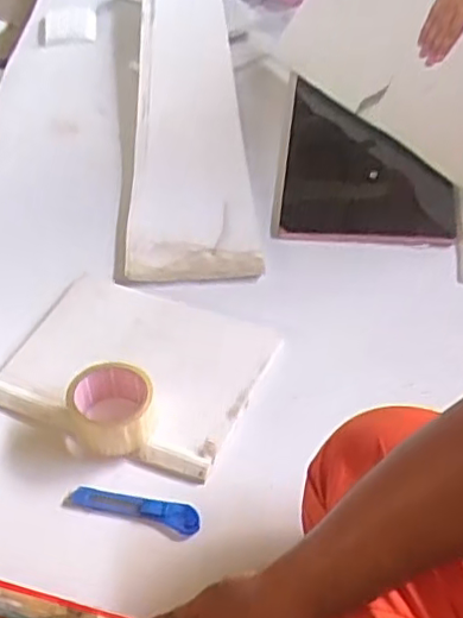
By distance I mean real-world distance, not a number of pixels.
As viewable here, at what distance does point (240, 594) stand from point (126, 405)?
32.2 cm

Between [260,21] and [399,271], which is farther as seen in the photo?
[260,21]

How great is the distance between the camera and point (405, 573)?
1.435 ft

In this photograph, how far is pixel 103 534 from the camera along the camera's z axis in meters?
0.664

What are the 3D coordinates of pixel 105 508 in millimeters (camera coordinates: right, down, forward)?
(-126, 199, 673)

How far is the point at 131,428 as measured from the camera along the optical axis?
68.6 centimetres

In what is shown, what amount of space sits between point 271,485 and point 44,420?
0.259 meters

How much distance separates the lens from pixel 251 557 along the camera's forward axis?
26.46 inches

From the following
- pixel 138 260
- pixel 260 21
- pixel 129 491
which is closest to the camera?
pixel 129 491

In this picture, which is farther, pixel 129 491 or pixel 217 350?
pixel 217 350

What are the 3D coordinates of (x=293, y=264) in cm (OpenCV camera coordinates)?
(7.5, -4.9, 96.0)

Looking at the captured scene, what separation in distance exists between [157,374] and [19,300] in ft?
1.096

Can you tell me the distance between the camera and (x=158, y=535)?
0.656 meters

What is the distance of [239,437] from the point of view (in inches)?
29.23

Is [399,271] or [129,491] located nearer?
[129,491]

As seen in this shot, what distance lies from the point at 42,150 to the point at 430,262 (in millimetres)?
596

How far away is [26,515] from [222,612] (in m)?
0.273

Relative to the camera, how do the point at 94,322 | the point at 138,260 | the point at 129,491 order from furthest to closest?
the point at 138,260 > the point at 94,322 > the point at 129,491

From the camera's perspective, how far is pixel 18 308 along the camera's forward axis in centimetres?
100.0

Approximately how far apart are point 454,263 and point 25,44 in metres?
0.841

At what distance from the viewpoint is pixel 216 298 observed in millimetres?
914

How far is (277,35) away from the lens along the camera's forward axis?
1398mm

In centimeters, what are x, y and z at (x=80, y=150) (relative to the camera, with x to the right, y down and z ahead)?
(-24.3, -24.1, 115.8)
